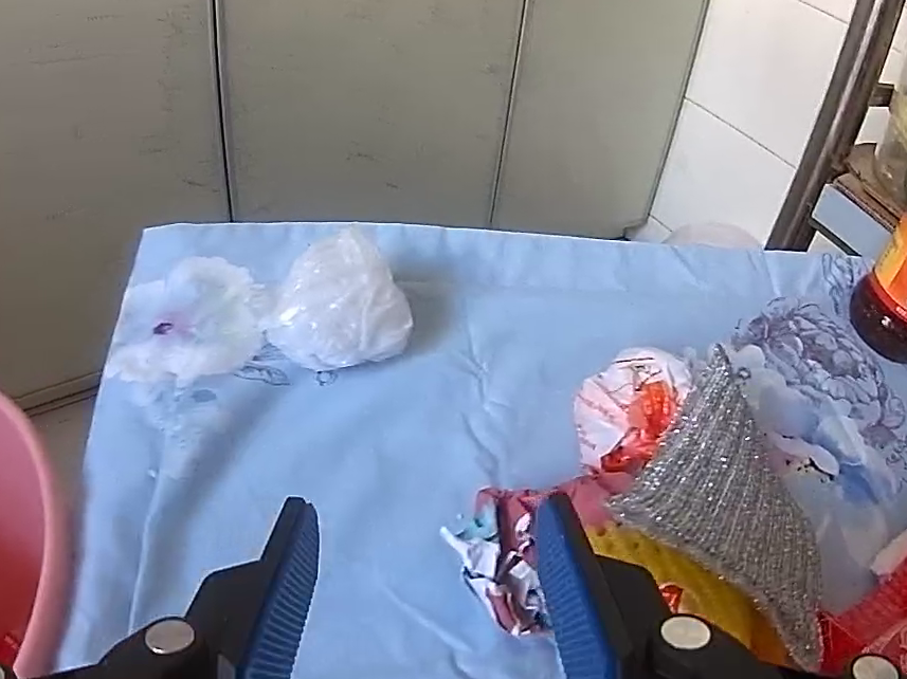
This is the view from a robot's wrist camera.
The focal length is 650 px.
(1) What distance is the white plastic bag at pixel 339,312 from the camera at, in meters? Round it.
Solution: 0.27
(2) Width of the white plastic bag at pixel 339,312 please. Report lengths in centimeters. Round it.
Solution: 6
